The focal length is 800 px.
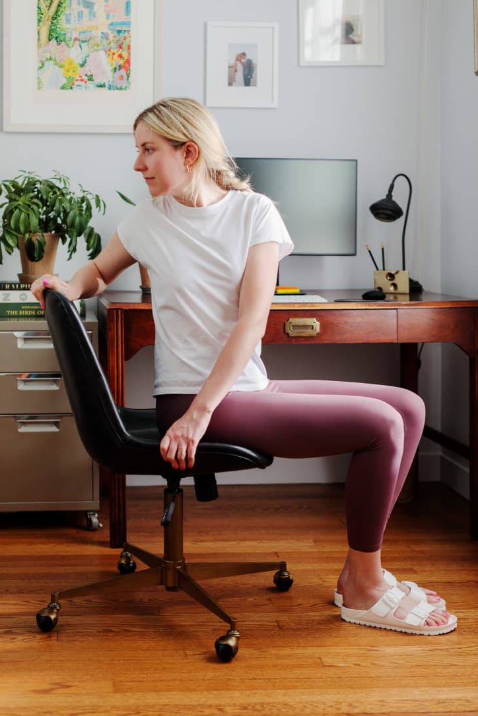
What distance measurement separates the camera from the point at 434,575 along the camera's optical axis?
210 cm

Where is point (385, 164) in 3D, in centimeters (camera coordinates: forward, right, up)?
(297, 54, 72)

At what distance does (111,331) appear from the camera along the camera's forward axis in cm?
226

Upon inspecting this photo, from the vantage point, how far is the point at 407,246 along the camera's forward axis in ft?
9.91

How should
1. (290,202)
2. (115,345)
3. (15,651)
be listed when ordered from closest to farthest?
(15,651), (115,345), (290,202)

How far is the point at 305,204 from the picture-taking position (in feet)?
8.93

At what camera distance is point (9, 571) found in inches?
83.7

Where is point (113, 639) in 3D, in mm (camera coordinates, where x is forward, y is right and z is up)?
(1726, -269, -605)

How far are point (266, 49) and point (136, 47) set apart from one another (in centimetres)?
46

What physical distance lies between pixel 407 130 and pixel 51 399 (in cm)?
163

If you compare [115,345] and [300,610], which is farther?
[115,345]

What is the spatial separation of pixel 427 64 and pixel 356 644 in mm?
2141

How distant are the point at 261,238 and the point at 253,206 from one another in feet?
0.27

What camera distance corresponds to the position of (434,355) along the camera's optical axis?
3081 millimetres

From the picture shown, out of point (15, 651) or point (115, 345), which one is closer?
point (15, 651)

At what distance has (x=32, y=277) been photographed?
2.58 m

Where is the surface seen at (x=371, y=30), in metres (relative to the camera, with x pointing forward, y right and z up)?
(2.92, 0.48, 1.19)

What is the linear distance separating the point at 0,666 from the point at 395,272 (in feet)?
5.60

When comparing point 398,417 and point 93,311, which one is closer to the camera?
point 398,417

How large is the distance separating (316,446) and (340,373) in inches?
54.5

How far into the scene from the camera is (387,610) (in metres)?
1.76

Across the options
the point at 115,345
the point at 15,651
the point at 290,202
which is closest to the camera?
the point at 15,651

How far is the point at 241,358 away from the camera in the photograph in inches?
64.1
